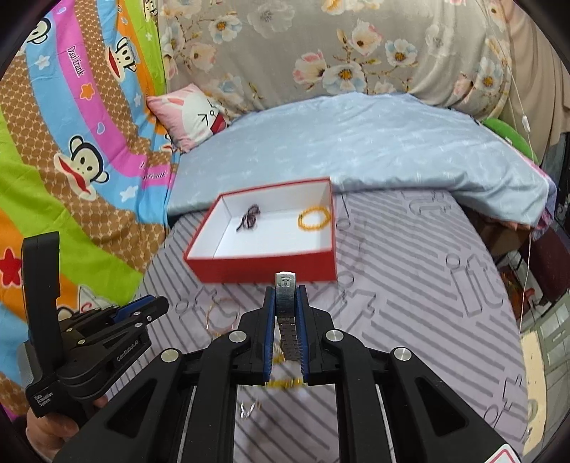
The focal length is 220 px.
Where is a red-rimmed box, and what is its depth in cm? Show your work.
Pixel: (246, 248)
Endpoints: (195, 233), (334, 229)
Size in pixels = √((334 − 195)² + (233 − 229)²) = 139 px
Actual size ≈ 24.3 cm
Depth = focal length × actual size ÷ size in pixels = 220 × 24.3 ÷ 139 = 38.5 cm
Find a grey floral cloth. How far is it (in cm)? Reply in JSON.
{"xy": [252, 55], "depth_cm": 79.0}
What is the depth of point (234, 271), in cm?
31.5
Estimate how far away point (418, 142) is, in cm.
50.6
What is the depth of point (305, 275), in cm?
30.0
